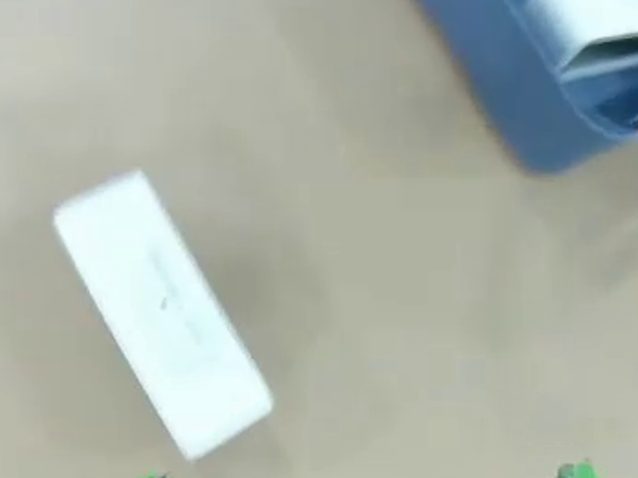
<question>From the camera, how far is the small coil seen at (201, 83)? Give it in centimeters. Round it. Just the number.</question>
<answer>Not visible</answer>
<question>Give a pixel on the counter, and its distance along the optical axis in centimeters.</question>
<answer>(387, 337), 38 cm</answer>
